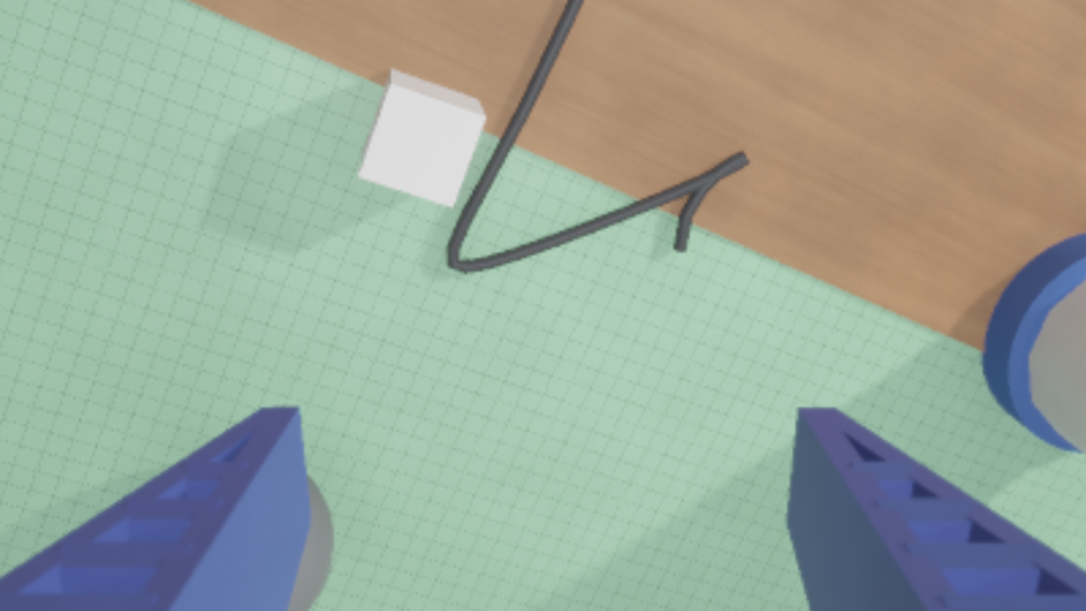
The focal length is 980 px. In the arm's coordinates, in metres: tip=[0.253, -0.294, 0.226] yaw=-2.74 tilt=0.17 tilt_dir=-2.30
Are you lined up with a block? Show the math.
Block: pixel (422, 139)
Where the gripper would land: (453, 132)
Error right in the image: about -0.010 m
Error up in the image: about -0.002 m
Image right, in the arm's axes = (cos(yaw), sin(yaw)) = (cos(-2.74), sin(-2.74)) = (-0.920, -0.391)
Image up, in the arm's axes = (-sin(yaw), cos(yaw)) = (0.391, -0.920)
Move = error right * image right + error up * image up = -0.010 * (-0.920, -0.391) + (-0.002) * (0.391, -0.920) = (0.008, 0.006) m
Goal = tip + move = (0.253, -0.294) + (0.008, 0.006) = (0.261, -0.288) m
Length of the move = sqrt(0.008^2 + 0.006^2) = 0.010 m
Lined up (within 0.02 m)? 0.010 < 0.02, so yes
